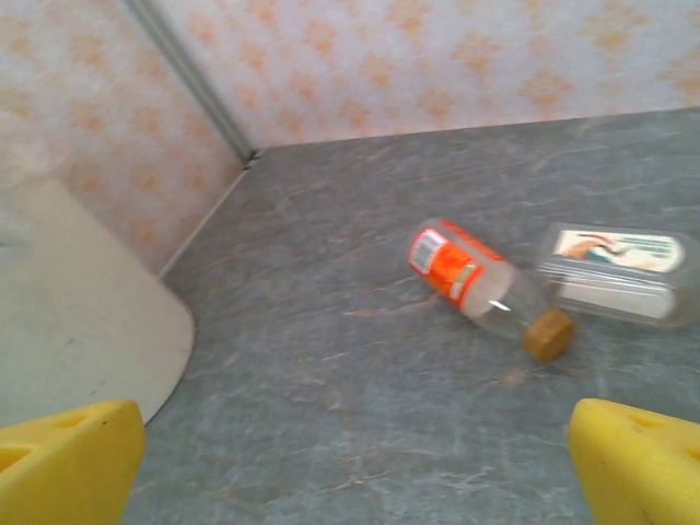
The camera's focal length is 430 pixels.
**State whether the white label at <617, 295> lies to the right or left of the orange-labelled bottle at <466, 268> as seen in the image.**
right

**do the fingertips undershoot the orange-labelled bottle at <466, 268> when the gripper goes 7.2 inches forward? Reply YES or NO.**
YES

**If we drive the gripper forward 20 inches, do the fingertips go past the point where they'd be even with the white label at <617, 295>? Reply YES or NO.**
YES

